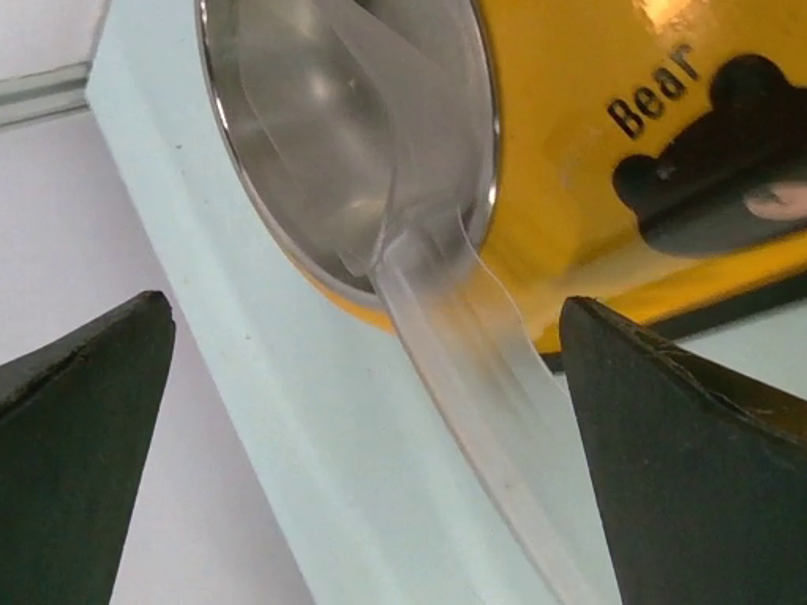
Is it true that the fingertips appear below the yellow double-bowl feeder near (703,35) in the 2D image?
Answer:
Yes.
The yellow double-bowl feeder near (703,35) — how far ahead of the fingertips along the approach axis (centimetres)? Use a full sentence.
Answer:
Along where the gripper points, the separation between its tips and the yellow double-bowl feeder near (703,35) is 1.2 centimetres.
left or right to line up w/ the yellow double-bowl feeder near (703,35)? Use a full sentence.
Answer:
Horizontally, the yellow double-bowl feeder near (703,35) is offset from the gripper to the right.
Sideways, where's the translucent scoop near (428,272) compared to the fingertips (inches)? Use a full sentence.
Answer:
I need to move sideways to line up with the translucent scoop near (428,272), and the move is 0.6 inches right.
